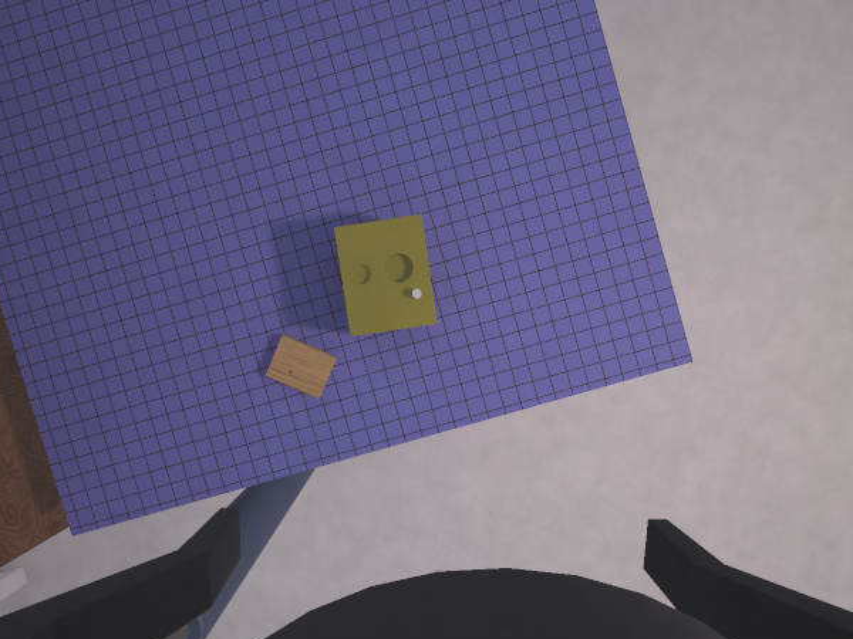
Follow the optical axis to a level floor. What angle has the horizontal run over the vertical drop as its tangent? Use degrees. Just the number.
2

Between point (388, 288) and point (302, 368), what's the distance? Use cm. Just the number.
13.8

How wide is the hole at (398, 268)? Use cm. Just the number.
2.8

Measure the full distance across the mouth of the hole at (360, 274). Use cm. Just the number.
1.9

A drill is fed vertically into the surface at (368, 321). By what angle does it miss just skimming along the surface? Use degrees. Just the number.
90

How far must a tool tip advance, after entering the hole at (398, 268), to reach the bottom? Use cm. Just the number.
0.7

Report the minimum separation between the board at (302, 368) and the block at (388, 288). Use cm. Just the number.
3.3

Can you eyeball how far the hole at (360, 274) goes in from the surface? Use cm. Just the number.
0.4

